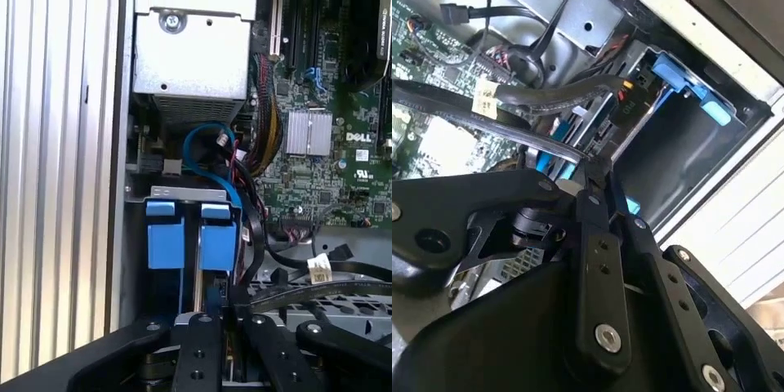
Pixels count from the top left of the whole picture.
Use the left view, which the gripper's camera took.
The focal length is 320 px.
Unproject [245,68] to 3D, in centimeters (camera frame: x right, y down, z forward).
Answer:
(2.7, -6.9, 17.7)

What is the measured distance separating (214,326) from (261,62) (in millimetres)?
205

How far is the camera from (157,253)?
0.19 meters

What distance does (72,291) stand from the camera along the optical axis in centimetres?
34.2

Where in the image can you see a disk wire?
(329,291)

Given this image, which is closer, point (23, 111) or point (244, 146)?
point (244, 146)

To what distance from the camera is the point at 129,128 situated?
0.18 m

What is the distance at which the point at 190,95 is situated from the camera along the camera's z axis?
0.18 meters

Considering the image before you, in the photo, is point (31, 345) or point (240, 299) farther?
point (31, 345)

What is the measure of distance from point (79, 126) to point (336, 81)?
0.27 m

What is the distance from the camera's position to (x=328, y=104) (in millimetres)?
321

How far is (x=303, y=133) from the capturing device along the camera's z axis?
31.4 cm

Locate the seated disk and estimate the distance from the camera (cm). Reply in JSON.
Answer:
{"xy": [216, 247], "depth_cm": 18.9}

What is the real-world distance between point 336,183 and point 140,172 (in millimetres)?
216

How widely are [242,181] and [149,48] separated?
120 mm

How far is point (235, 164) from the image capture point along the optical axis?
244 millimetres

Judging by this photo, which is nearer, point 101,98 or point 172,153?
point 172,153

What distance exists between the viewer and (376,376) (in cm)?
8.3

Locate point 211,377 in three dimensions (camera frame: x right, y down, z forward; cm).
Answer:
(0.4, 4.5, 7.8)
